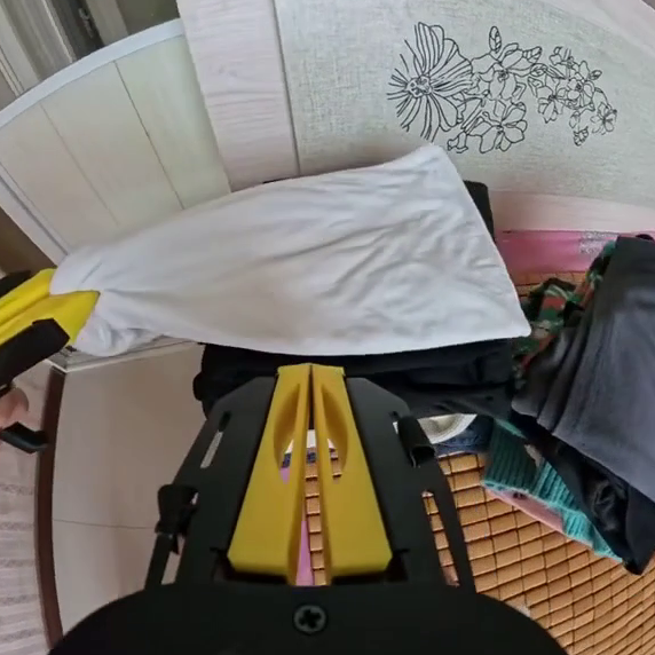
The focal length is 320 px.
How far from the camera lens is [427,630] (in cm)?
3.6

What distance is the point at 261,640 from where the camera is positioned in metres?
0.034

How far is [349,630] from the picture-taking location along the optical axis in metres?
0.036

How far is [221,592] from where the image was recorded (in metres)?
0.041

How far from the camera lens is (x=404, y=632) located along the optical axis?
0.117ft

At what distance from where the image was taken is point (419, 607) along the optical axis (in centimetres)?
4.0

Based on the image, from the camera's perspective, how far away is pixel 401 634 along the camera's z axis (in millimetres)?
35
